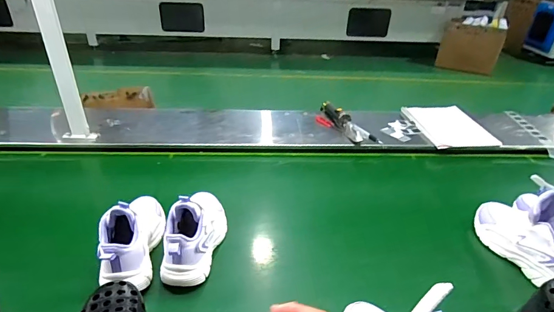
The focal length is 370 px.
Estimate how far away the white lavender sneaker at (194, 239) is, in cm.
66.0
